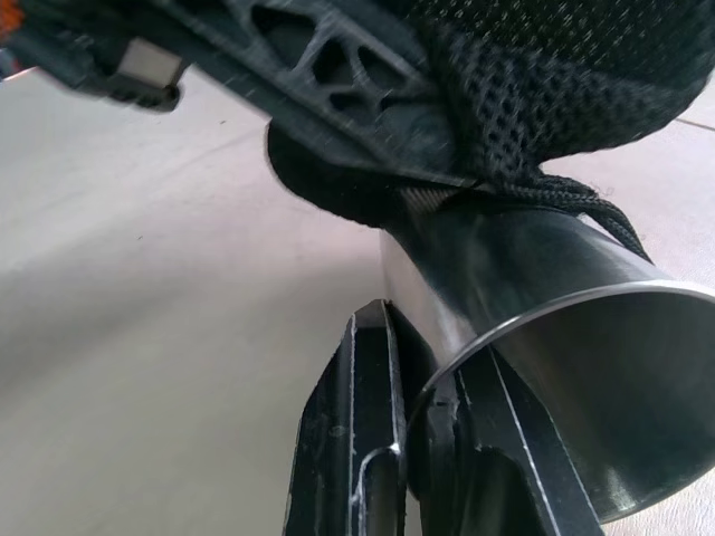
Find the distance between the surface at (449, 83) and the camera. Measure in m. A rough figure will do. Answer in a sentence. Seen from the camera, the surface at (449, 83) lies at a depth of 0.07 metres.
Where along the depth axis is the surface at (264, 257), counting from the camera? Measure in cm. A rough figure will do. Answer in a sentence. The surface at (264, 257) has a depth from the camera of 17 centimetres.
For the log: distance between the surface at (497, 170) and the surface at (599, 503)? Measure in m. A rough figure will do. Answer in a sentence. The distance of the surface at (497, 170) from the surface at (599, 503) is about 0.06 metres.
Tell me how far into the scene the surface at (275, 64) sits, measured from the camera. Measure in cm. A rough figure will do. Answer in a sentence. The surface at (275, 64) has a depth from the camera of 6 centimetres.
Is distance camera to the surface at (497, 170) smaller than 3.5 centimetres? No
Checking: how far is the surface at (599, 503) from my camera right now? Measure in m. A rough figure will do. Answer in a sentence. The surface at (599, 503) is at a depth of 0.08 metres.
